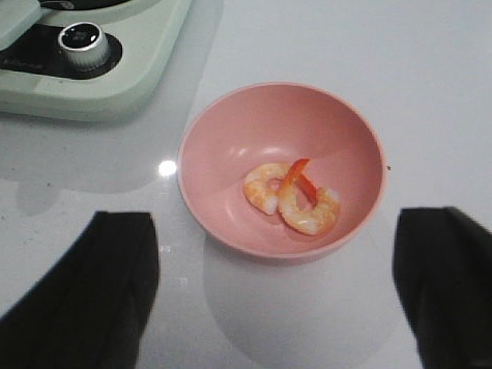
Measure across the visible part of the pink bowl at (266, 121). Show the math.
Real size ≈ 13.1 cm
Opposite edges: (178, 171), (384, 171)
Apparent size = 384 − 178 = 206 px
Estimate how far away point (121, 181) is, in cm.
38.2
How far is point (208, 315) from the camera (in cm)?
32.0
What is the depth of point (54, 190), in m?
0.377
